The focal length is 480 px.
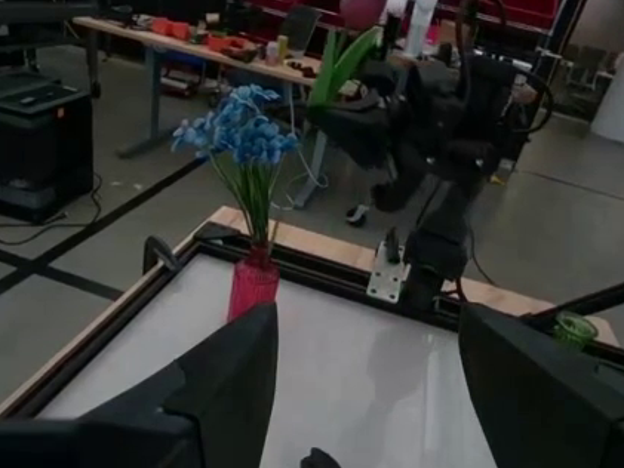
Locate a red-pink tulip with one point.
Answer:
[362, 0]

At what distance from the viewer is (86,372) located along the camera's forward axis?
21.40 inches

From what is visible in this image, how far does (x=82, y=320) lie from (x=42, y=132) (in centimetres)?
94.1

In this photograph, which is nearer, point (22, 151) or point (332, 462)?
point (332, 462)

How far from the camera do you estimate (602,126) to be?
528.3 cm

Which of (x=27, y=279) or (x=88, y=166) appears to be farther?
(x=88, y=166)

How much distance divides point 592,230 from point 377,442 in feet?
11.979

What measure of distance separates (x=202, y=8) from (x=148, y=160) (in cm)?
118.2

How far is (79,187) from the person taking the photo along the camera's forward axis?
8.541ft

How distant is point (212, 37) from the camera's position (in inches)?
115.67

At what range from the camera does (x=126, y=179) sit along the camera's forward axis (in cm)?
290.8

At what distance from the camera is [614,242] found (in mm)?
3414

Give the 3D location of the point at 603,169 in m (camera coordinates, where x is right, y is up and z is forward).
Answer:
(3.117, 0.689, 4.989)

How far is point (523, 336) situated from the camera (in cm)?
8.4

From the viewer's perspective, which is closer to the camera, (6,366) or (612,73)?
(6,366)

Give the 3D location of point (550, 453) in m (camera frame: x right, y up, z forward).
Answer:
(0.036, -0.033, 0.069)

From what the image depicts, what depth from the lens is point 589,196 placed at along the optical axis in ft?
14.000

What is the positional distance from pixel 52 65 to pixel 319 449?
4.468 meters
